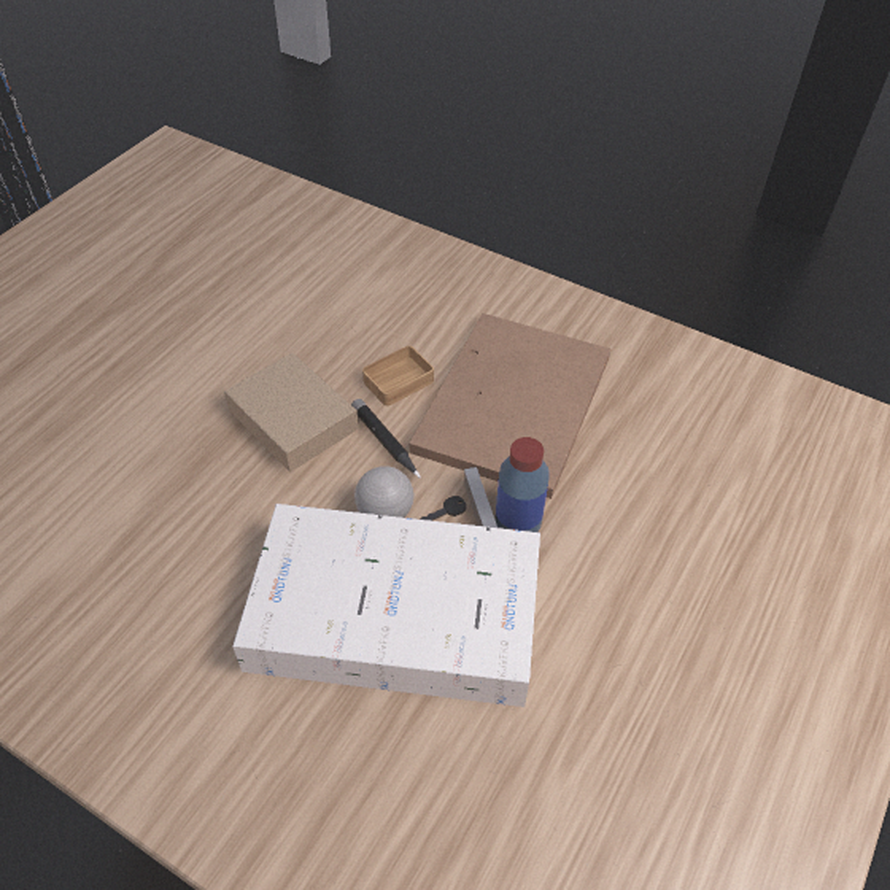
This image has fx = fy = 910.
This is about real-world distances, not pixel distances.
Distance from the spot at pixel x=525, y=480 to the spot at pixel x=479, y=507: 8 centimetres
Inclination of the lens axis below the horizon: 50 deg
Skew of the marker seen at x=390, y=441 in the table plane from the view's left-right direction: 55 deg
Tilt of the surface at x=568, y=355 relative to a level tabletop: 0 deg
